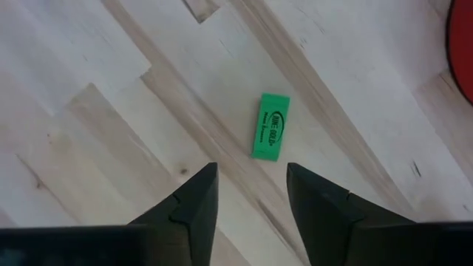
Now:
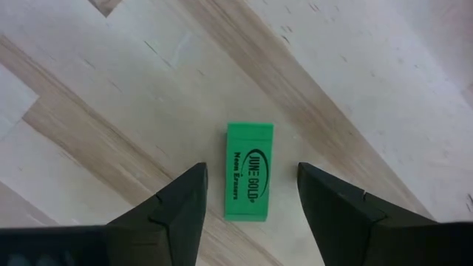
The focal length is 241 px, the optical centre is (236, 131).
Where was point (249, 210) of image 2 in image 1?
[268, 150]
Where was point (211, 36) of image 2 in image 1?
[258, 40]
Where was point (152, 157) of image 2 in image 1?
[212, 110]
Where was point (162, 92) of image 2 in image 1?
[224, 71]
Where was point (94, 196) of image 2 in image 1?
[172, 131]
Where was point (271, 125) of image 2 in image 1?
[288, 98]
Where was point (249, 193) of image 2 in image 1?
[269, 139]
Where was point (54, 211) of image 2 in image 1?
[146, 138]
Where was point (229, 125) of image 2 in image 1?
[262, 94]
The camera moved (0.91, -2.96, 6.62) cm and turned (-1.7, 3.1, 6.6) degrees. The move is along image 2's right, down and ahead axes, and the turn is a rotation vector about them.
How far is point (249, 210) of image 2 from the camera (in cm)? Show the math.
Same point in image 1: (268, 150)
Lens distortion: small
Without the rotation = (268, 150) rotated by (1.7, -3.1, -6.6) degrees = (256, 140)
Disparity in y = 140 − 210 = -70 px
Pixels from centre = 140 − 131 = 9 px
Depth = (focal length × move down − pixels from centre × move ahead) / disparity = (241 × (-2.96) − 9 × 6.62) / (-70) = (-713.36 − 59.58) / (-70) = -772.94 / (-70) = 11.0 cm
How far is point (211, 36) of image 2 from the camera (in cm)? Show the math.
Same point in image 1: (258, 40)
Lens distortion: small
Without the rotation = (258, 40) rotated by (1.7, -3.1, -6.6) degrees = (234, 31)
Disparity in x = 234 − 211 = 23 px
Pixels from centre = 234 − 236 = -2 px
Depth = (focal length × move right − pixels from centre × move ahead) / disparity = (241 × 0.91 − (-2) × 6.62) / 23 = (219.31 − (-13.24)) / 23 = 232.55 / 23 = 10.1 cm
